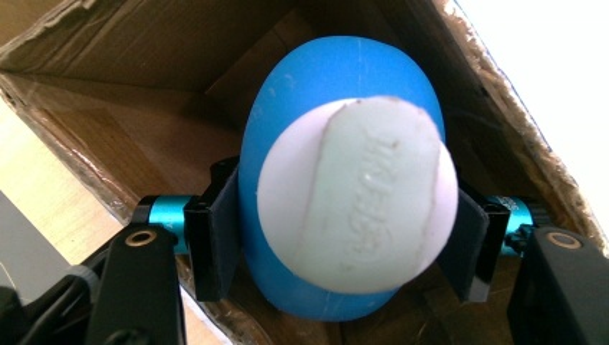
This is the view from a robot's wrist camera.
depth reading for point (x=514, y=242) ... 8 cm.
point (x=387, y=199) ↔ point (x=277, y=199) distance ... 2 cm.
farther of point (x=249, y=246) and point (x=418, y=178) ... Point (x=249, y=246).
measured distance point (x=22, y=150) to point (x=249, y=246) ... 28 cm.
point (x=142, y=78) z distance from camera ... 16 cm.
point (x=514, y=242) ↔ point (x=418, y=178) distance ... 4 cm.
